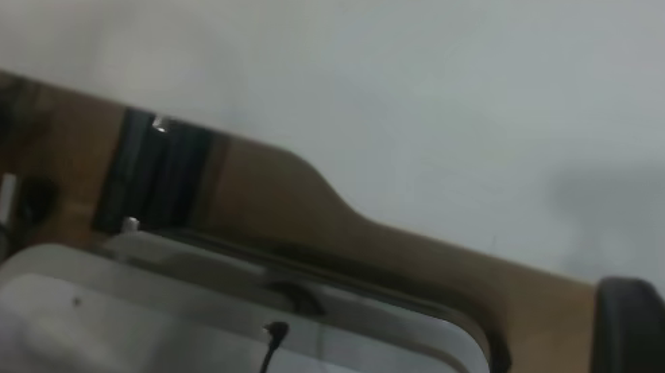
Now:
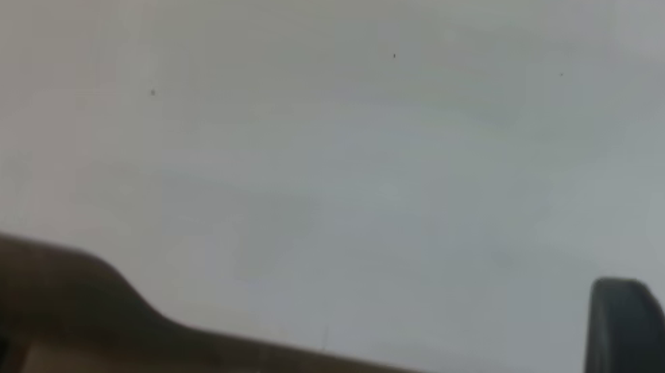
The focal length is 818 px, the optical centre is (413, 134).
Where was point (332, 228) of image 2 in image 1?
[507, 149]
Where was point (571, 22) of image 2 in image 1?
out of view
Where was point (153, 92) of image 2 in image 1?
[344, 11]
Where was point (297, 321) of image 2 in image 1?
[473, 231]
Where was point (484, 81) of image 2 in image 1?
out of view
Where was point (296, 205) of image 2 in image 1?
[473, 126]
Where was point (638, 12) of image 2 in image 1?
out of view
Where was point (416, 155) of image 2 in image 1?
[592, 82]
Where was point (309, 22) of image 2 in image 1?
out of view
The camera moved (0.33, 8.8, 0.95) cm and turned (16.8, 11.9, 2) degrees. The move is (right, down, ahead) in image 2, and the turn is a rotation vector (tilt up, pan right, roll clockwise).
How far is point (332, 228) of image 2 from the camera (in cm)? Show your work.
Same point in image 1: (507, 149)
Lens distortion: small
Without the rotation = (507, 149) rotated by (-16.8, -11.9, -2) degrees = (341, 397)
Parallax in y = 397 - 228 = 169 px
Pixels from centre = 397 - 134 = 263 px
Depth = (focal length × move down - pixels from centre × move ahead) / parallax = (818 × 8.8 - 263 × 0.95) / 169 = (7198.4 - 249.85) / 169 = 6948.55 / 169 = 41.1 cm
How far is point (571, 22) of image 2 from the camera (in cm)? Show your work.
Same point in image 1: out of view, so can't triangulate
Depth by eye ≈ 45.5 cm
